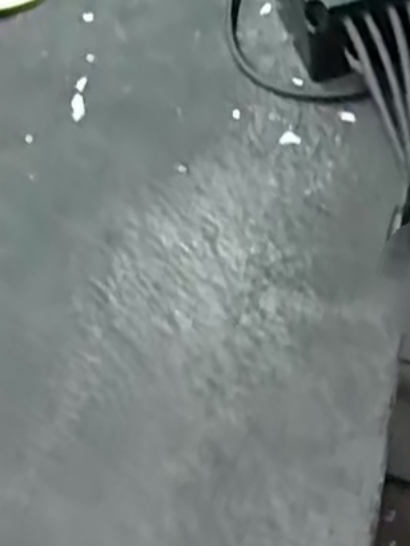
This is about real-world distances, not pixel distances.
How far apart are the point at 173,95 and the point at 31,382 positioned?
20.4 centimetres

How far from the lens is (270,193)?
488 mm

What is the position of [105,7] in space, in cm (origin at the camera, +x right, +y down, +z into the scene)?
(-6.2, -16.7, 60.2)

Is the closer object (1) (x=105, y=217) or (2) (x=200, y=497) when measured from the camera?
(2) (x=200, y=497)

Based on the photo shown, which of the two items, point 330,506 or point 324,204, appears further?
point 324,204

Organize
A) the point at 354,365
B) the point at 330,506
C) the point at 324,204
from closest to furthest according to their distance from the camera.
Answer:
the point at 330,506 → the point at 354,365 → the point at 324,204

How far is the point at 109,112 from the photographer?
21.43 inches

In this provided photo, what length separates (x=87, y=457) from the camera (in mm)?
396

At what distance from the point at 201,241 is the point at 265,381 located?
0.302 feet

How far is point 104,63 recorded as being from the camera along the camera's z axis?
0.572 meters

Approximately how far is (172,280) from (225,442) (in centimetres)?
9.7

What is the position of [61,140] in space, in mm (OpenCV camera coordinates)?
(-81, -74, 531)

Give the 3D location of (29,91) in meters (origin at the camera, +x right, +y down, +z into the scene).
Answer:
(-0.104, -0.107, 0.559)

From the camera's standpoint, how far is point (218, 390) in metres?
0.413

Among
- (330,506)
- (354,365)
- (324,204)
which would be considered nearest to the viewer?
(330,506)

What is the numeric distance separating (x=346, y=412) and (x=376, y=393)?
1.7cm

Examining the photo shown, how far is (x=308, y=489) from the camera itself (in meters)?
0.376

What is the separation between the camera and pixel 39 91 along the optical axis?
22.04 inches

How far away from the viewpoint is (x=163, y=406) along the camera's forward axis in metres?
0.410

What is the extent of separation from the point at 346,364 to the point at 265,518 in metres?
0.085

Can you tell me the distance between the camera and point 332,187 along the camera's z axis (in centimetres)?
48.4

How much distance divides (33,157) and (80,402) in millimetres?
166
